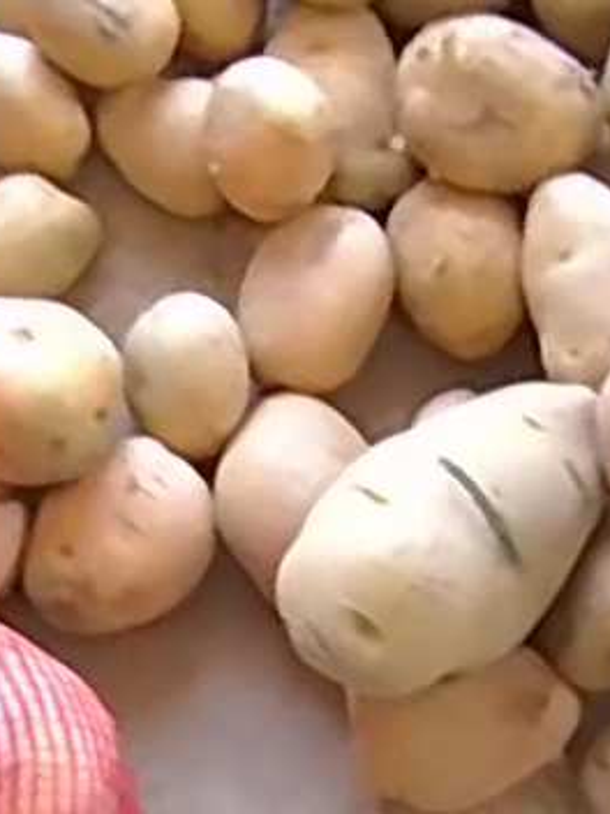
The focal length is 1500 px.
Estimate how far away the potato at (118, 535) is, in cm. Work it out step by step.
Opposite edges: (124, 440), (124, 630)
Real size ~ 7.1 cm
Apparent size = 630 - 440 = 190 px
Distance = focal length * real size / apparent size = 1500 * 7.1 / 190 = 56.1 cm
